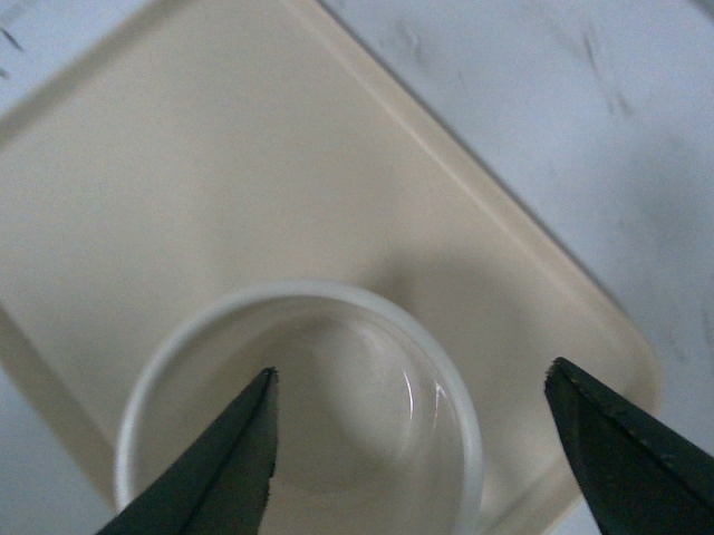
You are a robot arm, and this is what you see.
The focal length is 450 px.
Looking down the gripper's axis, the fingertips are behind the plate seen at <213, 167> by 147 mm.
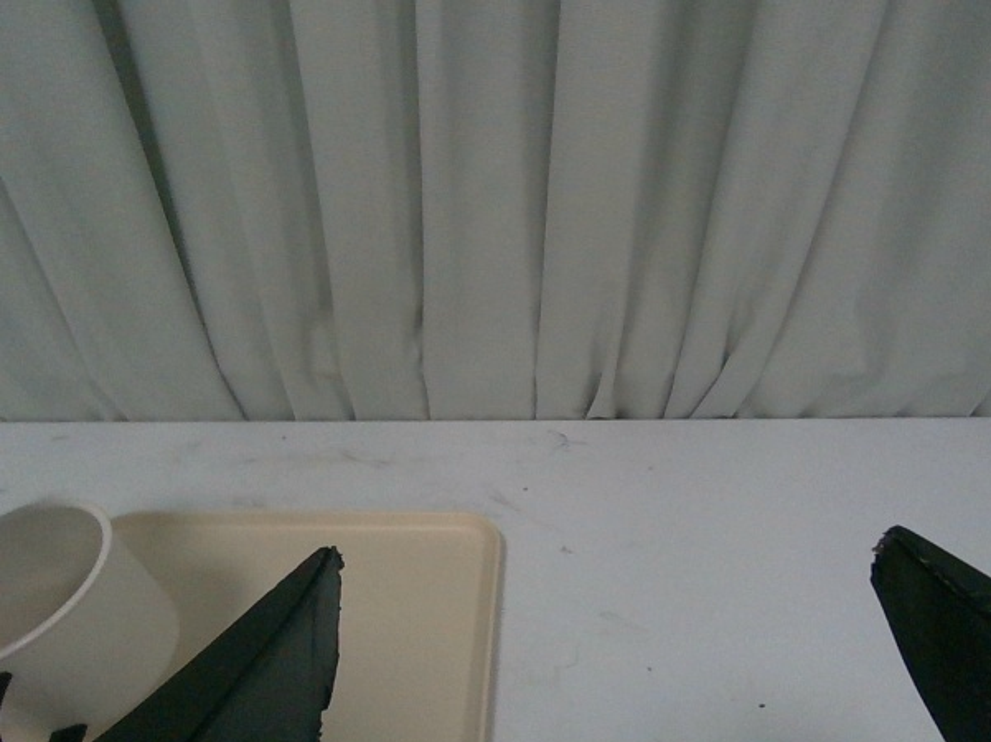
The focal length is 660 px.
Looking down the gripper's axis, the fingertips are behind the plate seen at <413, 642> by 194 mm.
